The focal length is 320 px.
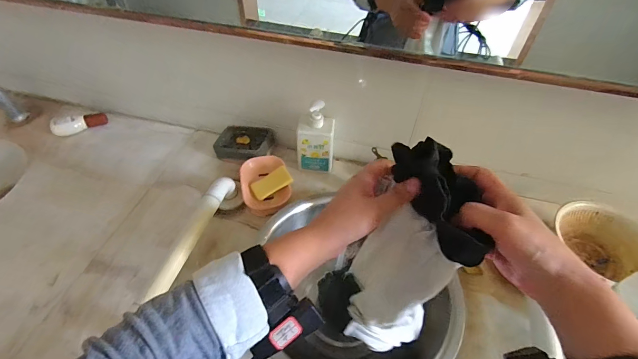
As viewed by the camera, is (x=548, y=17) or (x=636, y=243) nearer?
(x=636, y=243)

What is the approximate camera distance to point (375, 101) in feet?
3.406

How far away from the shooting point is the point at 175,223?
0.677 m

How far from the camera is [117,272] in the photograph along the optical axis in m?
0.604

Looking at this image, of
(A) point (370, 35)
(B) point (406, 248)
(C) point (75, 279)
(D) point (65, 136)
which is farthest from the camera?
(A) point (370, 35)

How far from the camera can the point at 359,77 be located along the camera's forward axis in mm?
993

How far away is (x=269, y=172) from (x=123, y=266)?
1.102ft

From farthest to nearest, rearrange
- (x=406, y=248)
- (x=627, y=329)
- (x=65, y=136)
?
1. (x=65, y=136)
2. (x=406, y=248)
3. (x=627, y=329)

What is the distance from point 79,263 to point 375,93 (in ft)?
2.849

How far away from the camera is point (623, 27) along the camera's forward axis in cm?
203.2

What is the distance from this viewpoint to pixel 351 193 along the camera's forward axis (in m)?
0.321

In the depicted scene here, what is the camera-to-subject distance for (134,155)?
32.05 inches

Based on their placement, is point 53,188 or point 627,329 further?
point 53,188

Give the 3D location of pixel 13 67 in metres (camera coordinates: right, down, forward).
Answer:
(-1.168, -0.428, 1.235)

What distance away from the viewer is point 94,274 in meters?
0.601

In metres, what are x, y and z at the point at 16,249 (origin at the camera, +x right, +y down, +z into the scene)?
(-0.592, 0.138, 0.632)

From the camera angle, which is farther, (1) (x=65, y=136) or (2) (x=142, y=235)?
(1) (x=65, y=136)

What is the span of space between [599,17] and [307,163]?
2.481 meters

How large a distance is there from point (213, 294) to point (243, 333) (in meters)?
0.041

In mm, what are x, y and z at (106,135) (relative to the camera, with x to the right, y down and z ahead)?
(-557, -114, 847)

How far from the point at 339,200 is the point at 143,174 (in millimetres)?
631

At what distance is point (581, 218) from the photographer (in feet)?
2.160

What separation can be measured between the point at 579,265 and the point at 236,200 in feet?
1.945
